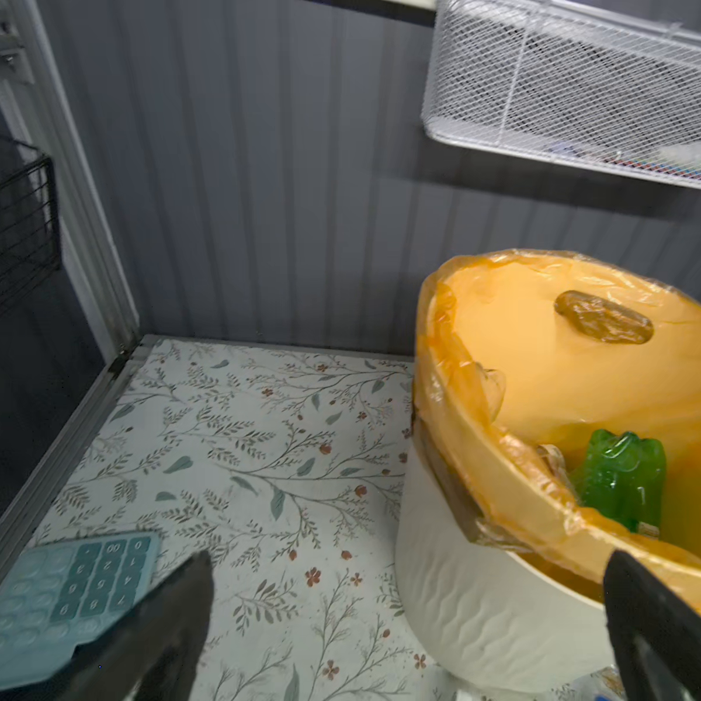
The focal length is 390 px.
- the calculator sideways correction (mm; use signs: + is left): +300
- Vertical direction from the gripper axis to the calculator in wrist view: down
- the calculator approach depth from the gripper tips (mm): 173
